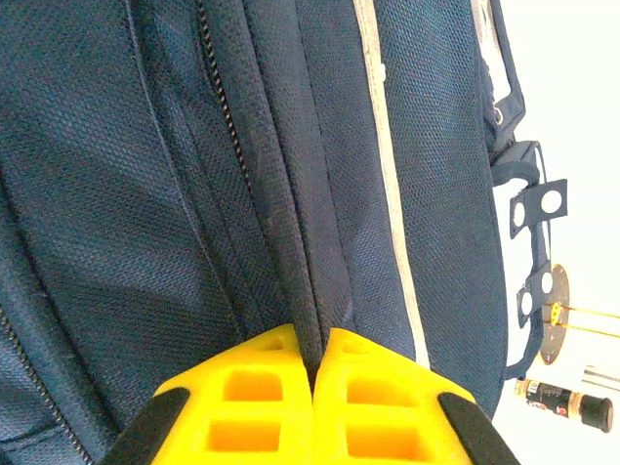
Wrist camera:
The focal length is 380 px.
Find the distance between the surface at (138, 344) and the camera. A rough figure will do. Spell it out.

nine centimetres

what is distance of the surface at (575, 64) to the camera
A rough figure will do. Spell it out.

forty-two centimetres

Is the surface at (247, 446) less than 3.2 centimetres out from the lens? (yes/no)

no

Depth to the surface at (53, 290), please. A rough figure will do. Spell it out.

eight centimetres

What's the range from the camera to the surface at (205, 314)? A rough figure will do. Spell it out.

nine centimetres

